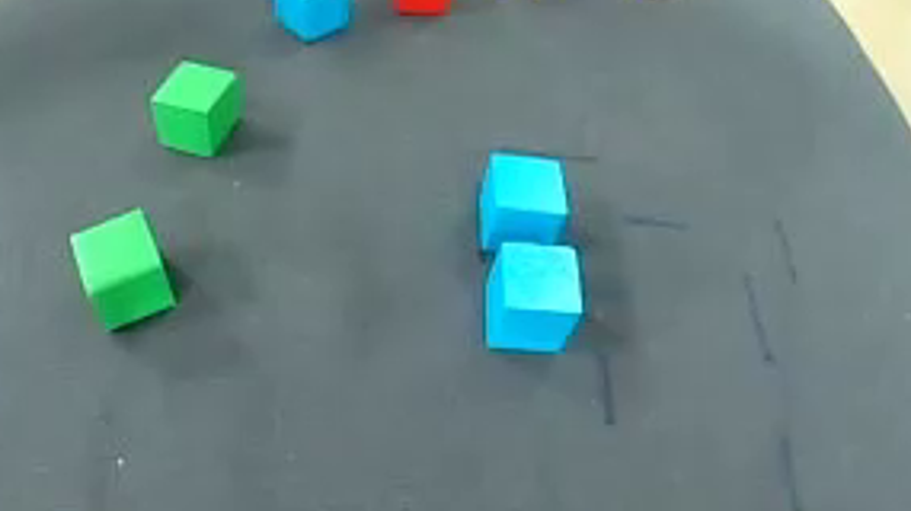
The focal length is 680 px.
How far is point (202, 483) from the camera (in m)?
0.23
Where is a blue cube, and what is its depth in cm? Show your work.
Position in the image: (535, 279)
Endpoints: (535, 247), (535, 352)
Size in the image = 352 − 247 = 105 px
Real size ≈ 4.0 cm
Depth = focal length × real size ÷ size in the image = 680 × 4.0 ÷ 105 = 25.9 cm
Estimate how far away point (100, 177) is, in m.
0.30
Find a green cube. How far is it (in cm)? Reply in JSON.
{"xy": [116, 257], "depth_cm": 23.7}
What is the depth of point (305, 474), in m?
0.23
